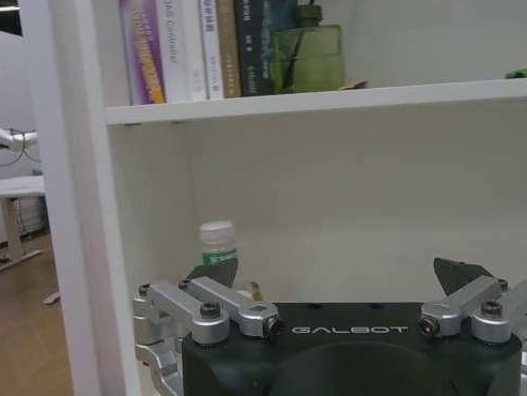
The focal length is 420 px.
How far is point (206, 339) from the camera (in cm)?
12.6
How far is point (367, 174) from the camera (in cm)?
67.7
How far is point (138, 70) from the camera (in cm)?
49.7
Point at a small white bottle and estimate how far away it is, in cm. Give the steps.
Location: (217, 233)
Opposite edges: (201, 244), (235, 240)
Size in the image = √((235 − 201)² + (244 − 240)²) = 34 px
Actual size ≈ 3.9 cm
Depth = focal length × actual size / size in the image = 420 × 3.9 / 34 = 48.2 cm
